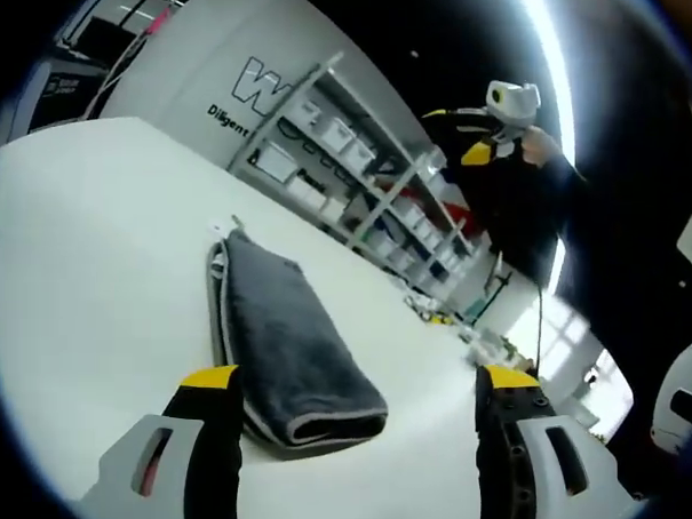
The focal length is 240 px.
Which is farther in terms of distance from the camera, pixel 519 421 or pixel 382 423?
pixel 382 423

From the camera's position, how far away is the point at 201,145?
2.11 metres

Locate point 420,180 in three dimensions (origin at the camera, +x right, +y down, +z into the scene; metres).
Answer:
(0.973, -1.055, 2.985)

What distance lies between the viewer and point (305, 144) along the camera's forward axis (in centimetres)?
268.4

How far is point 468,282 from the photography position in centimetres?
526.8

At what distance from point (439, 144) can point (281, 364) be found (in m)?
4.15

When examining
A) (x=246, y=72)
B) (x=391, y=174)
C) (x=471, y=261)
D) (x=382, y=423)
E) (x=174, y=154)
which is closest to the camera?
(x=382, y=423)

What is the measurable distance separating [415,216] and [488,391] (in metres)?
3.47

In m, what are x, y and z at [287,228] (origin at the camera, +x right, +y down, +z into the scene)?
(-0.202, -0.109, 0.821)

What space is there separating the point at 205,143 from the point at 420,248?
3.73 metres

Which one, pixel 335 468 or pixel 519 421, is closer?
pixel 519 421

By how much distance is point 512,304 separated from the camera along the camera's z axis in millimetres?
4778

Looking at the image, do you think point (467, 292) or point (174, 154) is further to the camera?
point (467, 292)

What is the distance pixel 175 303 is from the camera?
206 millimetres

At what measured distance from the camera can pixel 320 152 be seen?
9.275 ft

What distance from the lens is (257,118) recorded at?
2.24m

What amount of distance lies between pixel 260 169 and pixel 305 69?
1334 millimetres

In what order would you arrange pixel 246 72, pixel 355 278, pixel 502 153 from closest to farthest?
pixel 502 153, pixel 355 278, pixel 246 72

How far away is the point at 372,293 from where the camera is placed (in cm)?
86.2

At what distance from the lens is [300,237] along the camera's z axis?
827mm

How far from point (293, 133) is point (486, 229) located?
14.949 ft

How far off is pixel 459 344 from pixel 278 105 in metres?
2.82

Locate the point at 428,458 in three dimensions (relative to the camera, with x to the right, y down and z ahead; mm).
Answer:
(110, 277, 237)
